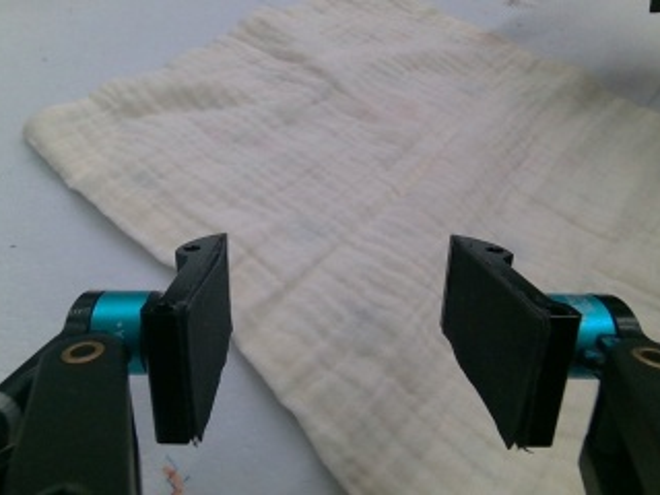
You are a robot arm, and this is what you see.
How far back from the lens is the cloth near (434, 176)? The camera sees the cloth near (434, 176) at a depth of 9.0 inches.
